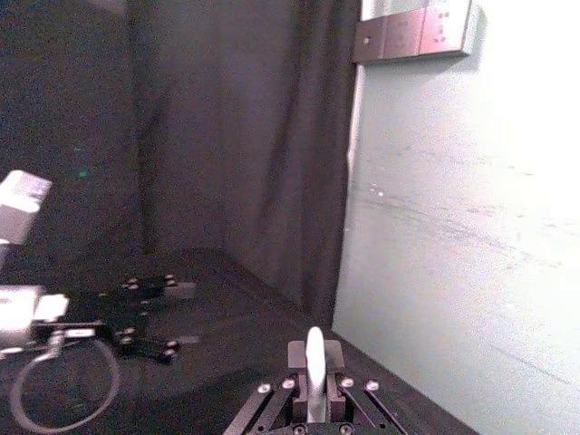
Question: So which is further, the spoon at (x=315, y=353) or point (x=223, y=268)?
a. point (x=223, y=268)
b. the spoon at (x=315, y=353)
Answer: a. point (x=223, y=268)

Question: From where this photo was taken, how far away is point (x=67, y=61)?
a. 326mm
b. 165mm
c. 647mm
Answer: c. 647mm

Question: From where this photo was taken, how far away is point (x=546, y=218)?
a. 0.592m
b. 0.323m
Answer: a. 0.592m

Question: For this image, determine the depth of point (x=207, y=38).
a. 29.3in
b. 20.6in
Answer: a. 29.3in

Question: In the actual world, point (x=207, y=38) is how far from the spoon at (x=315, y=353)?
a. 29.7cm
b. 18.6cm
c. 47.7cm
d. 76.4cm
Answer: d. 76.4cm

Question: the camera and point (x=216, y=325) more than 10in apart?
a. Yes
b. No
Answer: a. Yes

